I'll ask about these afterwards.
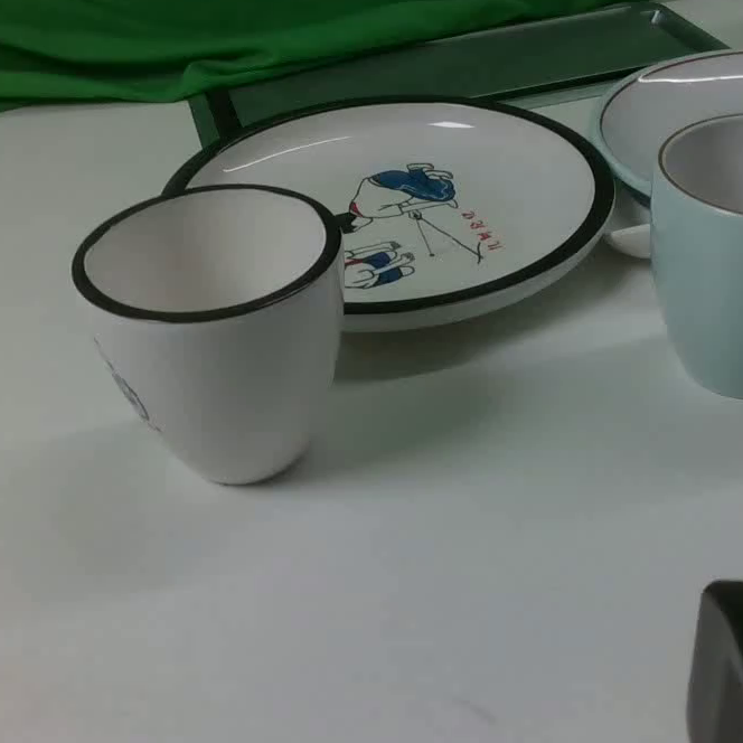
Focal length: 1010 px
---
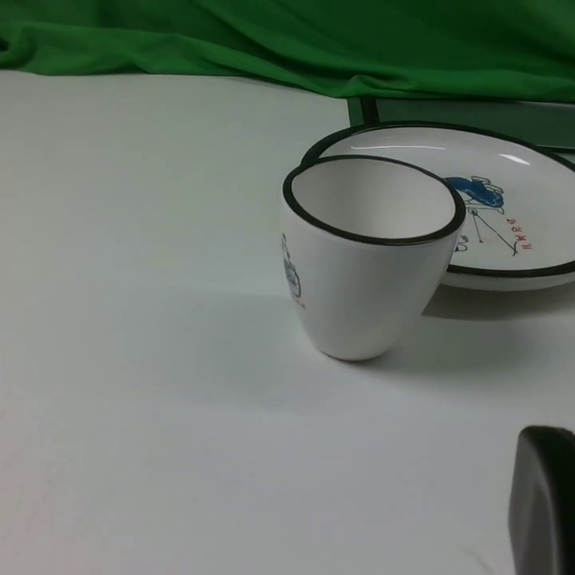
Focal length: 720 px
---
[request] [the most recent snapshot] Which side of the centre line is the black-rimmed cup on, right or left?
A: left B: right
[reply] B
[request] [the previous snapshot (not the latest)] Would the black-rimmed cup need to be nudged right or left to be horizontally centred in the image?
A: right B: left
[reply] A
